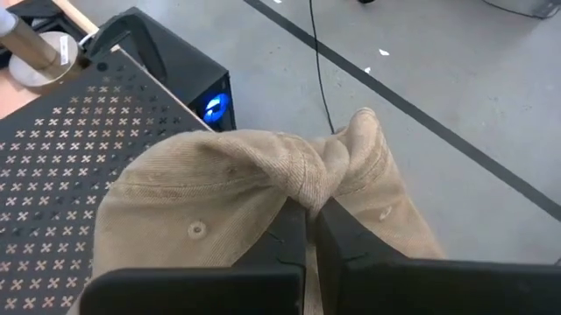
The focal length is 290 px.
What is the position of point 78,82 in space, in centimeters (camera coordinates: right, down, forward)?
(-18.1, -6.9, 25.4)

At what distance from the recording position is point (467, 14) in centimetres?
173.4

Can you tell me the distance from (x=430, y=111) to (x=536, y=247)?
0.72m

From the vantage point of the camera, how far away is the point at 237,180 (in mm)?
130

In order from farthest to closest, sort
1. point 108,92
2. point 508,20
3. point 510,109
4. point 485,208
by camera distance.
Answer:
point 508,20, point 510,109, point 485,208, point 108,92

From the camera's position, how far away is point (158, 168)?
0.14 meters

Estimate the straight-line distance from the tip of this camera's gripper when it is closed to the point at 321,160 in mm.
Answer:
19

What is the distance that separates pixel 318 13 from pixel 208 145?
180.7cm

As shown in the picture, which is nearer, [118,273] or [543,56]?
[118,273]

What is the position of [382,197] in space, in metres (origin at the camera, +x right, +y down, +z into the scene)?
(0.047, 0.017, 0.129)

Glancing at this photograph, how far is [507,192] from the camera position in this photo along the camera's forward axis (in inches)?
49.62

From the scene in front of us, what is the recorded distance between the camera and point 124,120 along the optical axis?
240 mm

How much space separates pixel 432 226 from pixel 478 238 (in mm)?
190

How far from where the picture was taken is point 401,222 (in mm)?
135

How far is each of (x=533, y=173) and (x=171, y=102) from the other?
1659 mm

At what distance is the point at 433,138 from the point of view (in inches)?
53.58

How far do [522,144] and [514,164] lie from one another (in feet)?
0.43

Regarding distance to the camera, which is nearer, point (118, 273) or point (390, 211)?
point (118, 273)

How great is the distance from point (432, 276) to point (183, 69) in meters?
0.92

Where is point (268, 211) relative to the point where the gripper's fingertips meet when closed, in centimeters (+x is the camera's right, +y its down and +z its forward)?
(-1.5, 0.4, 1.5)

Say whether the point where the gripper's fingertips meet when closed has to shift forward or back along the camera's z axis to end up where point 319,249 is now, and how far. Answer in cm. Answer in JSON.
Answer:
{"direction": "back", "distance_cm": 2.5}

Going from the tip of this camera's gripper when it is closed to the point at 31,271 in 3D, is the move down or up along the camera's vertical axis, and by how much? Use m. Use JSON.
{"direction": "down", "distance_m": 0.057}

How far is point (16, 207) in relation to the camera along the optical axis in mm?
205

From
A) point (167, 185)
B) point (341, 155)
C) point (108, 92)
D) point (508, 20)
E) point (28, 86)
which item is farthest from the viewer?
point (508, 20)

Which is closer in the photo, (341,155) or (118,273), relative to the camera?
(118,273)

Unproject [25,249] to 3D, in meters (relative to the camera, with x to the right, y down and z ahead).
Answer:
(-0.174, 0.062, 0.193)

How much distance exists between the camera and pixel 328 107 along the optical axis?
1412 mm
